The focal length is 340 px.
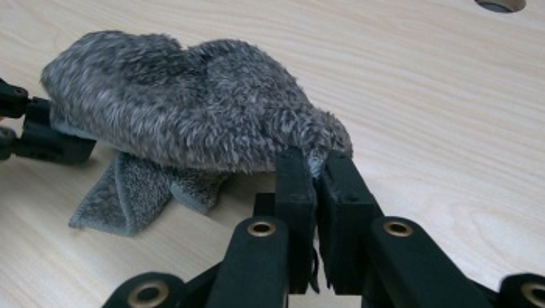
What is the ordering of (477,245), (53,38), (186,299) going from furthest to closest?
(53,38)
(477,245)
(186,299)

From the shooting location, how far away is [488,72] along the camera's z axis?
0.281m

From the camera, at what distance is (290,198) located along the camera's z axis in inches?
3.02

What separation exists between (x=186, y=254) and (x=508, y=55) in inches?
12.33

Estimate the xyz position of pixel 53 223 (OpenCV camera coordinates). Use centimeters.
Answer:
(-14.5, 4.6, 22.7)

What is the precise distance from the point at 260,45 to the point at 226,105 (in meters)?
0.185

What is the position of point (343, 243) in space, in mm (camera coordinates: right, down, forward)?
(16, 20, 77)

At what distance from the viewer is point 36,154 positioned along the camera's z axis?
21.4 cm

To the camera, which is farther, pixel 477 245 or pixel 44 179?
pixel 44 179

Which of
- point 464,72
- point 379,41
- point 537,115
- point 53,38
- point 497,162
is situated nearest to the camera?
point 497,162

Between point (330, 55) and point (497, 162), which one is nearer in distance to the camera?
point (497, 162)

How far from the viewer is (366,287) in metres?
0.075

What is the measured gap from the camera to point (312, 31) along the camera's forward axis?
328 millimetres

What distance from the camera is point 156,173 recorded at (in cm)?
22.7

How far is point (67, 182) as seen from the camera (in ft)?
0.804

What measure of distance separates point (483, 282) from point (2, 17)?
0.513 meters

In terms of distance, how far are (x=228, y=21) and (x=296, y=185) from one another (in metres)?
0.306

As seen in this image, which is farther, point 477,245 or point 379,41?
point 379,41

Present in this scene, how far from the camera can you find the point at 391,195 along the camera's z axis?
0.222 meters

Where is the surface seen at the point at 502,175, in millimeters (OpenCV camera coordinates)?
(156, 14, 225)

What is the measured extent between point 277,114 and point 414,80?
19.4cm

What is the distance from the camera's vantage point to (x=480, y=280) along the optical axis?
0.187m

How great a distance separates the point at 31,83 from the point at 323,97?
0.865 feet
